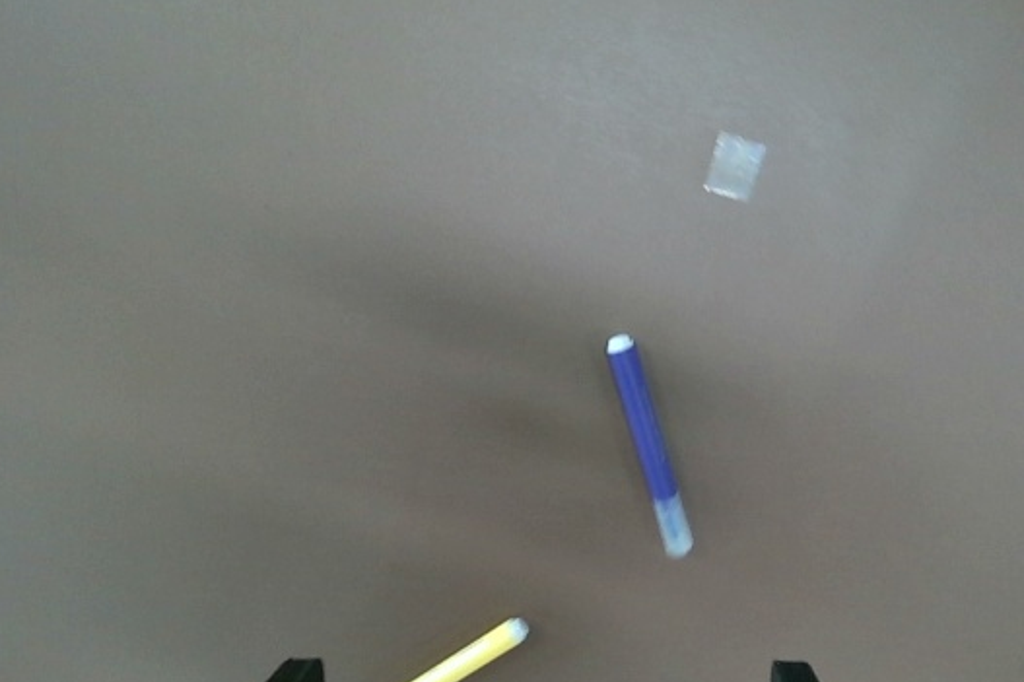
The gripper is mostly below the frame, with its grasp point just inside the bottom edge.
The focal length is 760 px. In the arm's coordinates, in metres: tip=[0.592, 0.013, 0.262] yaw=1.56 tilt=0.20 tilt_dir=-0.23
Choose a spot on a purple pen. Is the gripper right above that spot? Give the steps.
Purple pen: at (622, 354)
Where the gripper would land: (597, 370)
Offset right in the picture ~ 0.014 m
Offset up in the picture ~ 0.011 m
Picture right, in the arm's axes = (cos(yaw), sin(yaw)) = (cos(1.56), sin(1.56)) = (0.011, 1.000)
Picture up, in the arm's axes = (-sin(yaw), cos(yaw)) = (-1.000, 0.011)
Move = offset right * picture right + offset up * picture up = 0.014 * (0.011, 1.000) + 0.011 * (-1.000, 0.011) = (-0.011, 0.014) m
New position = tip + move = (0.592, 0.013) + (-0.011, 0.014) = (0.581, 0.027) m
Length of the move = sqrt((-0.011)**2 + 0.014**2) = 0.018 m
Lined up (within 0.02 m)? 0.018 < 0.02, so yes
